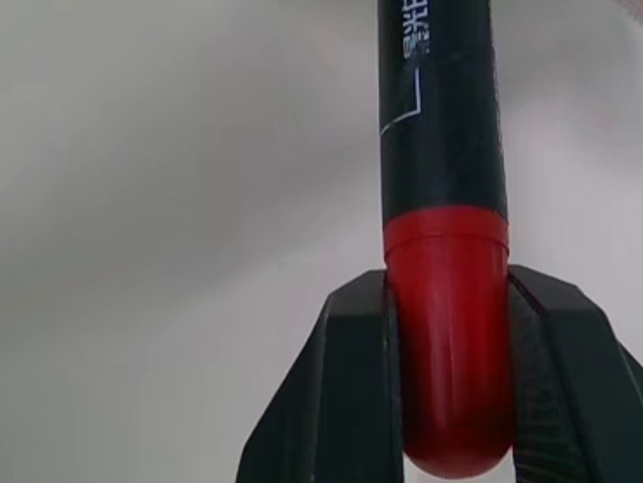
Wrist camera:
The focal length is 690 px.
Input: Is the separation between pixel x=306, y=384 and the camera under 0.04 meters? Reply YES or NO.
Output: NO
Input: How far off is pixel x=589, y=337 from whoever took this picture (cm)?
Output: 7.2 centimeters
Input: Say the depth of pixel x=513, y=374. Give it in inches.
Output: 3.3 inches
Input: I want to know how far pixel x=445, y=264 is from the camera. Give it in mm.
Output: 88 millimeters
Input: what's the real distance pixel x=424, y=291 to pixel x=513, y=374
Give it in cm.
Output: 1.5 centimeters
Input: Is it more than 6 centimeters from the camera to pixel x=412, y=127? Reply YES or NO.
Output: YES
